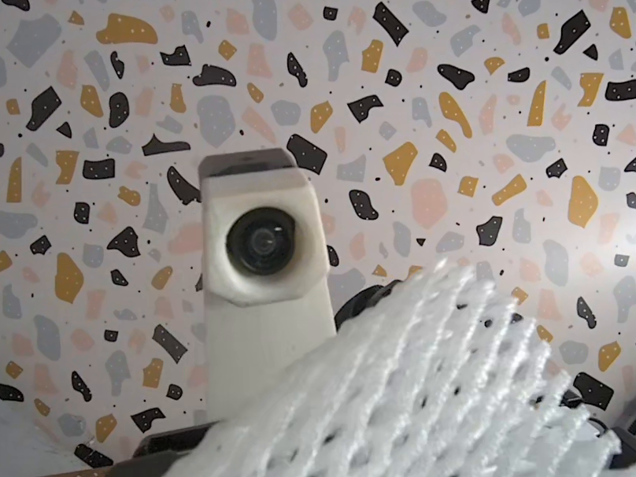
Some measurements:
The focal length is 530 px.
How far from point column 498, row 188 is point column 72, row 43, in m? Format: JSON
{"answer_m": 0.583}
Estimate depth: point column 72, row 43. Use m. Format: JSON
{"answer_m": 0.732}
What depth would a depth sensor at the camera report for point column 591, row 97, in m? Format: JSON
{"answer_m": 0.735}
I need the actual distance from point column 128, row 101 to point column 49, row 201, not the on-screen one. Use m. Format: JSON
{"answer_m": 0.162}
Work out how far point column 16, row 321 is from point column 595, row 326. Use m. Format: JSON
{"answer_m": 0.787}
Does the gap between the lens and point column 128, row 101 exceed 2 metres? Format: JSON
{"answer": false}
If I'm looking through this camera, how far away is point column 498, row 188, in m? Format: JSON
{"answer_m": 0.730}
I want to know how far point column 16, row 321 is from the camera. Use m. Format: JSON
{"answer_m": 0.717}
